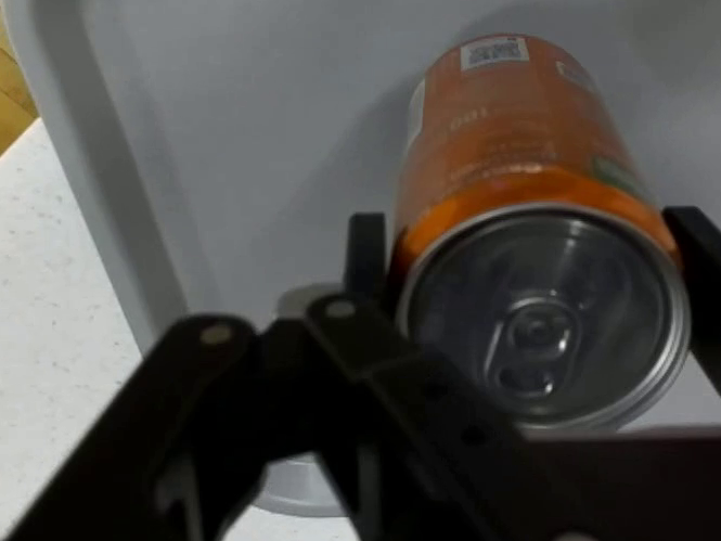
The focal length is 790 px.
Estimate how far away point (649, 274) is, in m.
0.142
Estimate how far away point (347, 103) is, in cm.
28.2
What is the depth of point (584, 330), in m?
0.148
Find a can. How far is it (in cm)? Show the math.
Location: (539, 285)
Opposite edges: (397, 307), (642, 183)
Size in the image = √((642 − 397)² + (307 − 183)²) = 275 px
Actual size ≈ 5.1 cm
Depth = focal length × actual size / size in the image = 790 × 5.1 / 275 = 14.7 cm
